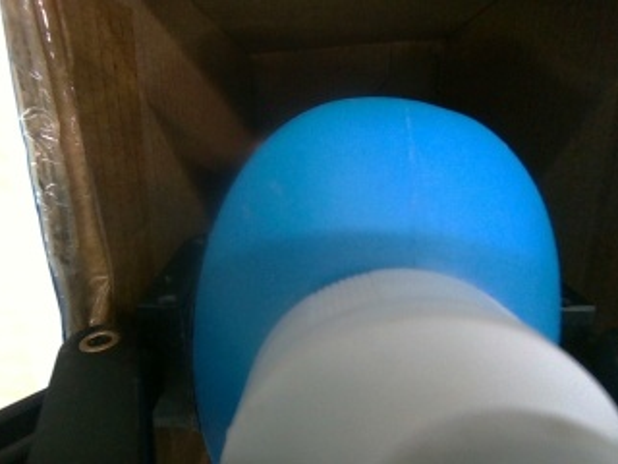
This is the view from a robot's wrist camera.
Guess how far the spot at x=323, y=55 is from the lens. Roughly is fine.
Relative to the camera, the spot at x=323, y=55 sits at a depth of 0.20 m.
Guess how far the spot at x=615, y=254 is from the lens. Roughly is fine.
Relative to the camera, the spot at x=615, y=254 sits at a depth of 0.08 m.
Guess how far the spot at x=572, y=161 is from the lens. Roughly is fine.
Relative to the camera, the spot at x=572, y=161 sits at a depth of 0.09 m.
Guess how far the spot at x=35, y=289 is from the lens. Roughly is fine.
Relative to the camera, the spot at x=35, y=289 sits at a depth of 0.24 m.
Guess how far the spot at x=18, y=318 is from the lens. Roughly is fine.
Relative to the camera, the spot at x=18, y=318 sits at a depth of 0.25 m.
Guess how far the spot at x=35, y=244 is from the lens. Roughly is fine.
Relative to the camera, the spot at x=35, y=244 sits at a depth of 0.24 m.
